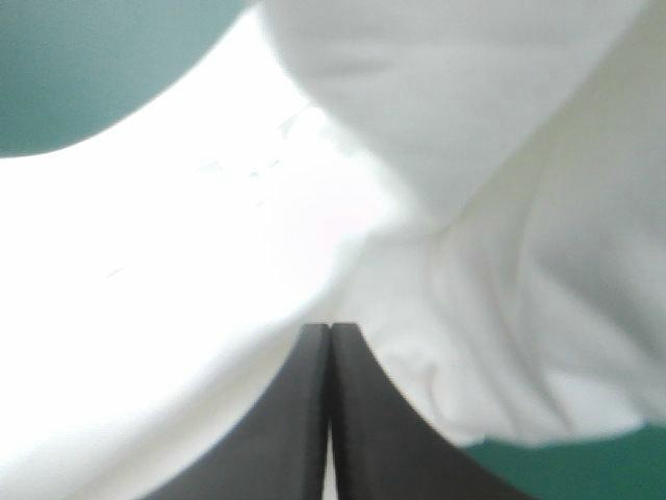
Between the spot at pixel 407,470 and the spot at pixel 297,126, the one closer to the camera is the spot at pixel 407,470.
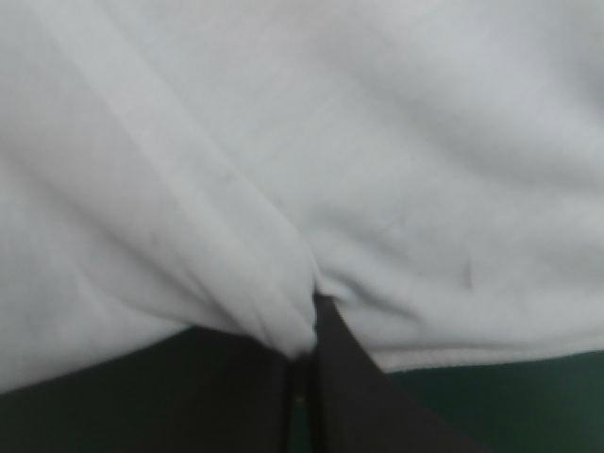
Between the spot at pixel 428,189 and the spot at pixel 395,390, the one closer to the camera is the spot at pixel 395,390.
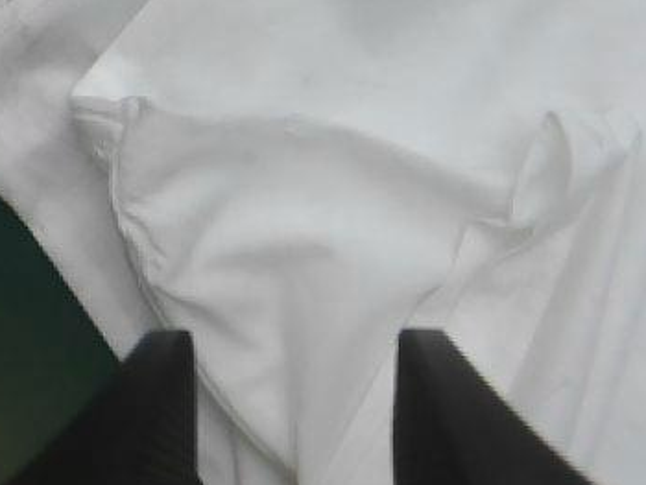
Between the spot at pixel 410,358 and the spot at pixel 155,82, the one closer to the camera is the spot at pixel 410,358.
